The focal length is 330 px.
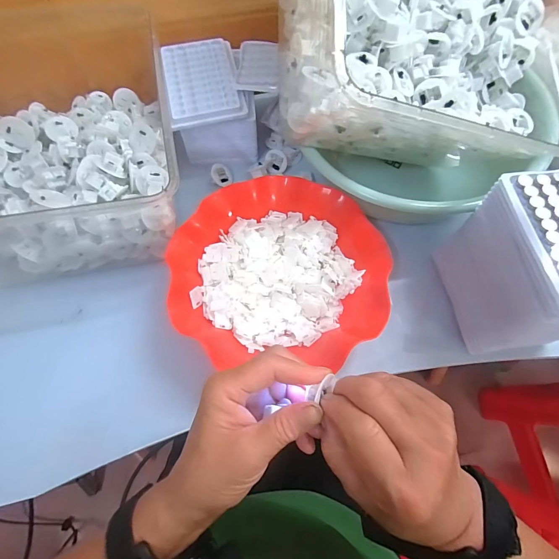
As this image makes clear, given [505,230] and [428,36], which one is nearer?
[505,230]

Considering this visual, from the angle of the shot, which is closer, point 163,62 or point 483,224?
point 483,224

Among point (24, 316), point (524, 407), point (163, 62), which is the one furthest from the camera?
point (524, 407)

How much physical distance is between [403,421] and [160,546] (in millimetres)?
171

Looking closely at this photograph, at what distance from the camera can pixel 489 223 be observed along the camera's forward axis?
31.2 cm

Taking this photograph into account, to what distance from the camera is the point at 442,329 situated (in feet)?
1.240

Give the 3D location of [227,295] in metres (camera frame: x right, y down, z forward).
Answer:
(-0.055, 0.017, 0.355)

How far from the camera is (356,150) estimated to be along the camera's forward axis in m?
0.374

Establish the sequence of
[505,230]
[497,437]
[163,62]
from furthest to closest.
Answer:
[497,437]
[163,62]
[505,230]

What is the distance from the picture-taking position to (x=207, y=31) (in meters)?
0.437

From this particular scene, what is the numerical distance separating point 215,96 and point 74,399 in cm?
38.0

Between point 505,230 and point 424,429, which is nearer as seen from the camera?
point 424,429

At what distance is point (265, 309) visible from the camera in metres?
0.372

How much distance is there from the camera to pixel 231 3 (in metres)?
0.437

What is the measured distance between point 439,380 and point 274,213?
0.812 meters

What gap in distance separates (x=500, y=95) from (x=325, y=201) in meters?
0.237

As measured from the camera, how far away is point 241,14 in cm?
44.1

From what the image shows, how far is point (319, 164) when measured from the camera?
1.193 ft

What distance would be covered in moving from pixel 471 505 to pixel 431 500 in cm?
7.4

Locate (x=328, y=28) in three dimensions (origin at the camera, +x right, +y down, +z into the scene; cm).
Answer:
(4.7, -24.3, 32.1)

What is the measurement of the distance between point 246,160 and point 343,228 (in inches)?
7.50

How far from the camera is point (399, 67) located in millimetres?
345

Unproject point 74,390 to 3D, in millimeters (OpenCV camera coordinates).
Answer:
(-220, 119, 357)
